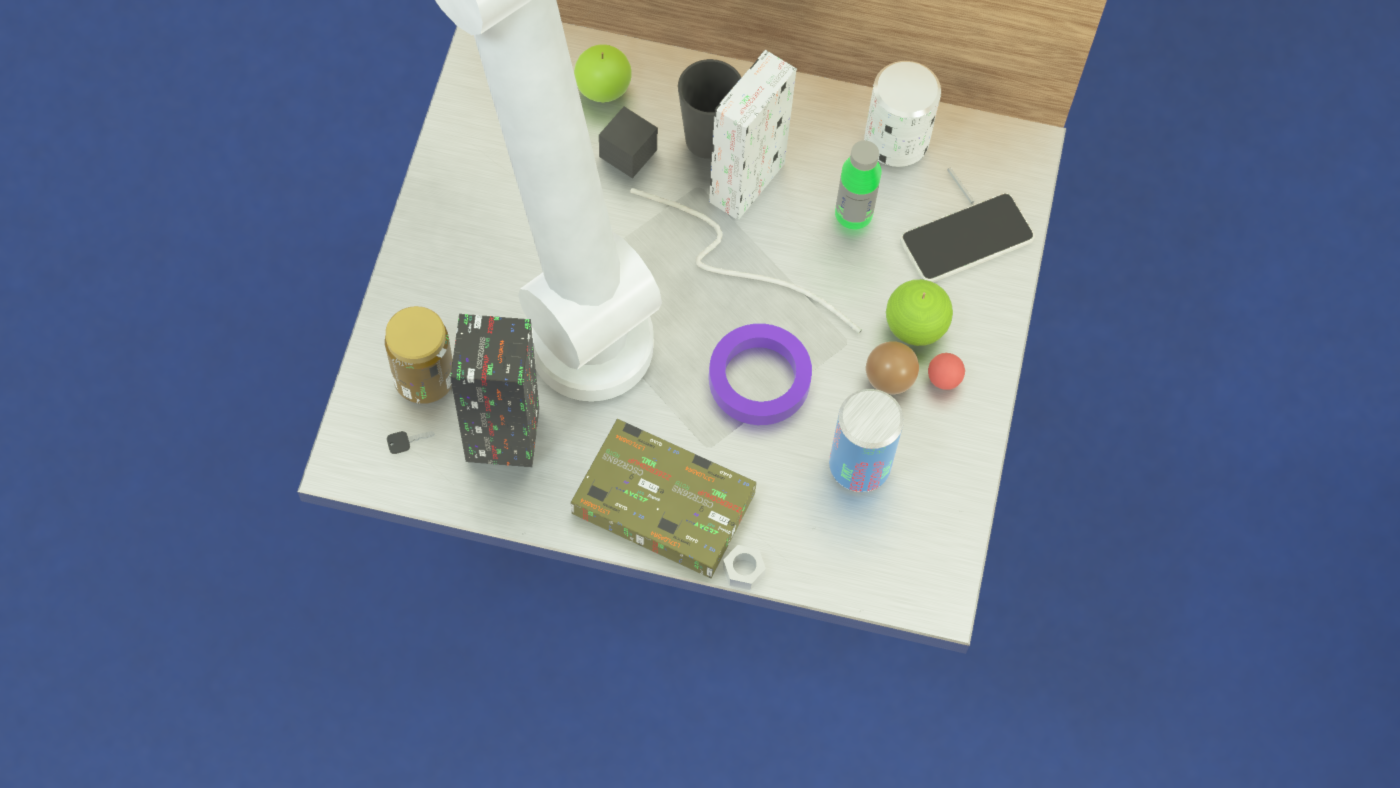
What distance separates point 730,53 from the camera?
8.685ft

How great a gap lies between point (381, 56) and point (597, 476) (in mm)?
1301

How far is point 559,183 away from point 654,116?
457 mm

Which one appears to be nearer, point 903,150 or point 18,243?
point 903,150

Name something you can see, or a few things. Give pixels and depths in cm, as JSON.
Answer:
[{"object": "key", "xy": [404, 441], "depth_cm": 223.5}]

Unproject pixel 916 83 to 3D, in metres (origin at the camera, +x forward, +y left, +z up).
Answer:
(2.319, -0.237, 0.340)

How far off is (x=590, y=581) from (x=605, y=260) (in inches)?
35.61

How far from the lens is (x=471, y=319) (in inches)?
81.51

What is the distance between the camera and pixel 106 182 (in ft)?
10.386

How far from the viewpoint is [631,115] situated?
2.365 m

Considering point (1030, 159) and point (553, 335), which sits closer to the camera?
point (553, 335)

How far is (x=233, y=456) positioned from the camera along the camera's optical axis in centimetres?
298.2

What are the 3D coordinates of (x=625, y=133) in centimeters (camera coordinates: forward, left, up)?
(235.5, 8.3, 29.0)

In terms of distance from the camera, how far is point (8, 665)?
2.843m

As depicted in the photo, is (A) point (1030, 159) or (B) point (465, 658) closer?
(A) point (1030, 159)

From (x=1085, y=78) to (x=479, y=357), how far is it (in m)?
1.553

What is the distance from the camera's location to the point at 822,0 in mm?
2506

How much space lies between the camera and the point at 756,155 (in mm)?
2281
